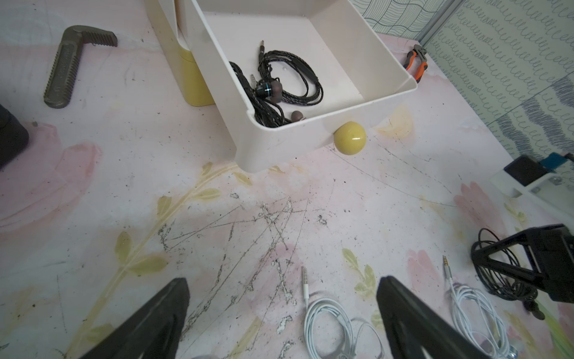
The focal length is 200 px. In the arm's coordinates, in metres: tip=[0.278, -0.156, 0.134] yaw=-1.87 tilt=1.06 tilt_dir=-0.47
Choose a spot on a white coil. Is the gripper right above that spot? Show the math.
White coil: pixel (329, 320)
Spot straight below the gripper: (248, 300)
Error right in the image ≈ 0.084 m
Error up in the image ≈ -0.016 m
Image right, in the arm's axes = (cos(yaw), sin(yaw)) = (cos(-1.87), sin(-1.87)) = (-0.295, -0.956)
Image up, in the arm's axes = (-sin(yaw), cos(yaw)) = (0.956, -0.295)
Move = error right × image right + error up × image up = 0.084 × (-0.295, -0.956) + (-0.016) × (0.956, -0.295) = (-0.040, -0.076) m
Goal = tip + move = (0.278, -0.156) + (-0.040, -0.076) = (0.238, -0.232) m
Distance to move = √((-0.040)² + (-0.076)²) = 0.086 m
Lined up (within 0.02 m)? 0.086 ≥ 0.02, so no
